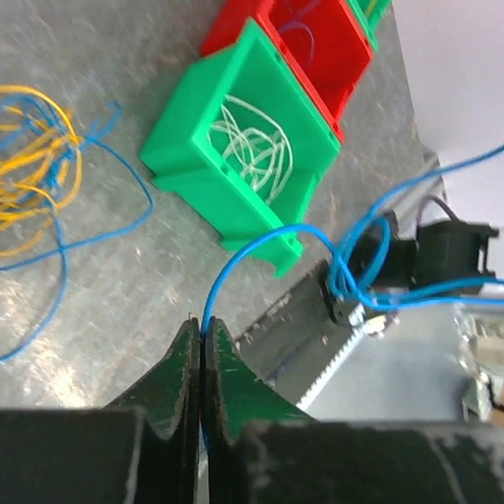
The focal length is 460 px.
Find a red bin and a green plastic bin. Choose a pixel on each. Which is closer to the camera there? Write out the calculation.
Red bin: pixel (312, 25), depth: about 43.9 cm
Green plastic bin: pixel (224, 199), depth: about 34.9 cm
Depths: 34.9 < 43.9
Closer to the camera: green plastic bin
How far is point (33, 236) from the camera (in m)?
0.30
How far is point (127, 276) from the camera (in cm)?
35.2
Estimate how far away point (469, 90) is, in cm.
68.6
